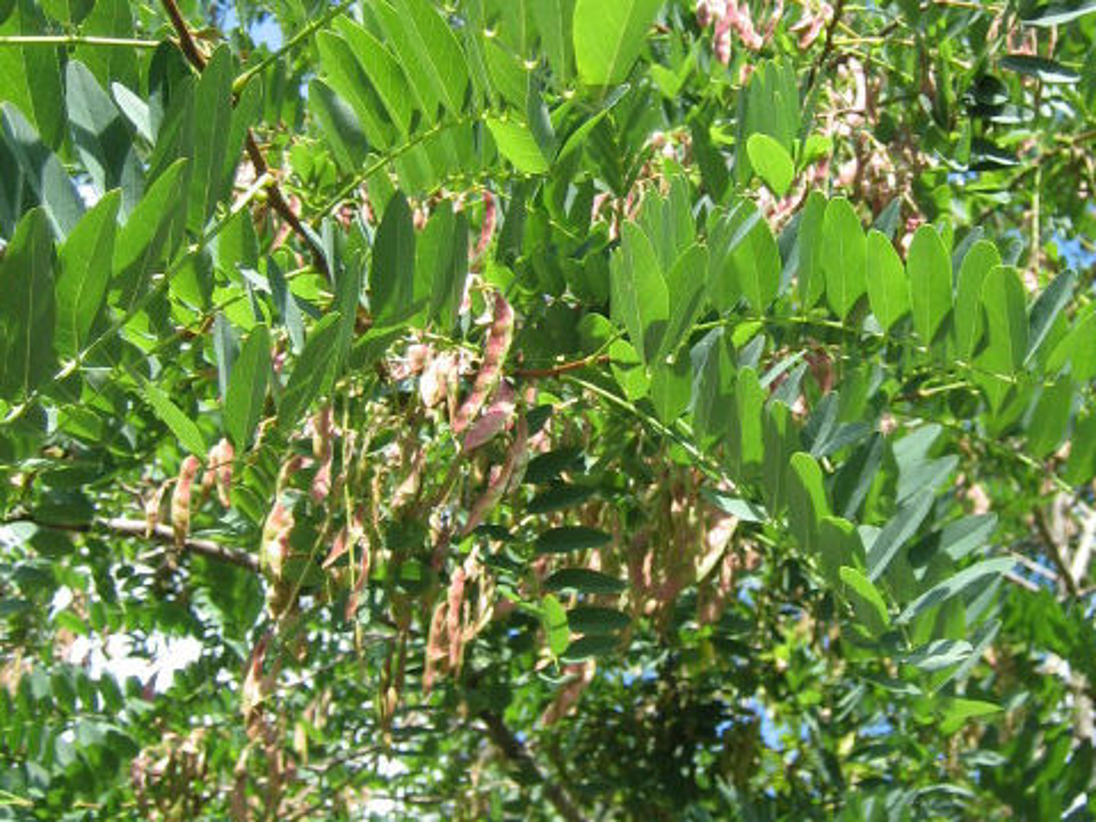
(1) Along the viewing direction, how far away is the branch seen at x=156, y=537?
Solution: 87.1 centimeters
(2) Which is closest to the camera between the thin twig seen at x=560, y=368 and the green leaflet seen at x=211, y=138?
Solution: the green leaflet
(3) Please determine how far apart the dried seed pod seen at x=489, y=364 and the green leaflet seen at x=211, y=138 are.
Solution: 10.8 centimeters
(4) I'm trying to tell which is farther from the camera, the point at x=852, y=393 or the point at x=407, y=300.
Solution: the point at x=852, y=393
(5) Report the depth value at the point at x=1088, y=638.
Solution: 95.8 centimeters
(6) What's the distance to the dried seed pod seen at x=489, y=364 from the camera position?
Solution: 63.0 centimeters
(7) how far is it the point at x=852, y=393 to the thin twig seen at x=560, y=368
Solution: 10.4 centimeters
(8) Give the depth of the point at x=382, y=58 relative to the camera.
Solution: 63.5 centimeters
